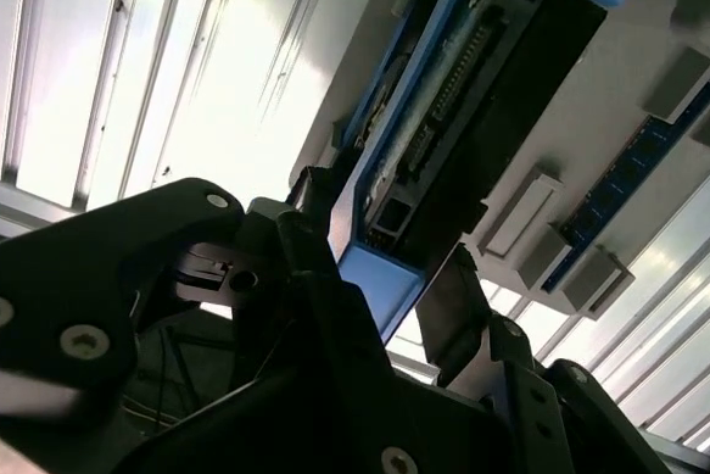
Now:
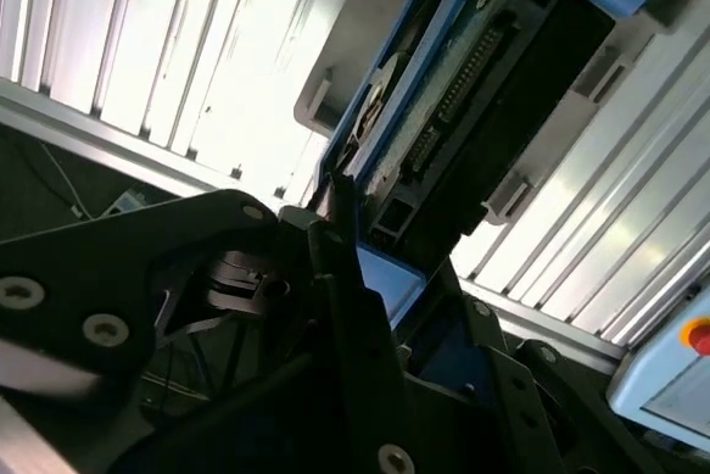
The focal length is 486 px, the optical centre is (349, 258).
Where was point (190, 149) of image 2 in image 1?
hidden
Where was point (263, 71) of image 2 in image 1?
[241, 120]
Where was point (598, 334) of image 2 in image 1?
[680, 441]
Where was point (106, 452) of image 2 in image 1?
on the gripper
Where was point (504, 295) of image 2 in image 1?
hidden
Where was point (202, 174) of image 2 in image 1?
hidden
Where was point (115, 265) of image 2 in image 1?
on the gripper
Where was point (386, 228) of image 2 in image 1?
moved
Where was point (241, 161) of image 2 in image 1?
hidden
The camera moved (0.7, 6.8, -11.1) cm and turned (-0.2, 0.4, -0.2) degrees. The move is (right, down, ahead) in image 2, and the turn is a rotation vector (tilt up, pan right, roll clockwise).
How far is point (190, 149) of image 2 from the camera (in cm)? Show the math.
Match in image 1: hidden, so can't triangulate
Depth by eye ≈ 40.4 cm
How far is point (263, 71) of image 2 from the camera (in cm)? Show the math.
Match in image 1: (241, 120)
Lens distortion: small
Without the rotation = (241, 120) rotated by (0.2, -0.4, 0.2) degrees = (238, 118)
Shift in y = 118 − 71 = 47 px
Pixels from centre = 118 − 258 = -140 px
Depth = (focal length × move down − pixels from centre × move ahead) ÷ shift = (486 × 6.8 − (-140) × (-11.1)) ÷ 47 = (3304.8 − 1554) ÷ 47 = 1750.8 ÷ 47 = 37.3 cm
